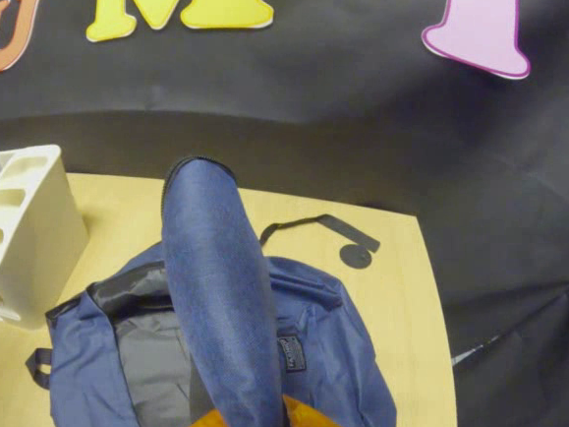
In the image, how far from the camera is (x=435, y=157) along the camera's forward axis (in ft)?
1.716

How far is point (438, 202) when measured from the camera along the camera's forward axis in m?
0.593

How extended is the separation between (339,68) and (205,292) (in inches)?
17.42

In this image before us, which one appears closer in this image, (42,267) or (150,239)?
(42,267)

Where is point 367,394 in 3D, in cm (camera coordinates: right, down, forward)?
(9.1, 20.6, 27.9)

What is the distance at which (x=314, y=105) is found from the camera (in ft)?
1.602

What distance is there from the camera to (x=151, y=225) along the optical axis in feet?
1.762

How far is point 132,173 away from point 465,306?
2.819ft

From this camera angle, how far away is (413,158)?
0.536 meters

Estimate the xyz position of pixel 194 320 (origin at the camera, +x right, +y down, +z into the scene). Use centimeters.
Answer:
(-3.3, 4.3, 10.9)

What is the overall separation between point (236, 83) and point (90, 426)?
0.563m

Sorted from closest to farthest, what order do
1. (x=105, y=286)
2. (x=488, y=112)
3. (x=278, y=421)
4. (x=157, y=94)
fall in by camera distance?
1. (x=278, y=421)
2. (x=105, y=286)
3. (x=488, y=112)
4. (x=157, y=94)

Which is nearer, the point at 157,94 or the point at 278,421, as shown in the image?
the point at 278,421

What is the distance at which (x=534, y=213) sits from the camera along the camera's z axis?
1.699 feet

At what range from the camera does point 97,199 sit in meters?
0.588

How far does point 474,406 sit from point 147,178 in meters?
1.102

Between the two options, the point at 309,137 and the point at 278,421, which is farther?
the point at 309,137

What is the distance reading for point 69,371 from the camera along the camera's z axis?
26.4cm

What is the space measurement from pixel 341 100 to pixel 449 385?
495 millimetres

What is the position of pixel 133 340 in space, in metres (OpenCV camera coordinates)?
(-0.174, 0.158, 0.313)

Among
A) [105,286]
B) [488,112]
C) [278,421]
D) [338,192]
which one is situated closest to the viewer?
[278,421]

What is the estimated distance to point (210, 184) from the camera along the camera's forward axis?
0.450 feet

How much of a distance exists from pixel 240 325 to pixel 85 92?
0.630m
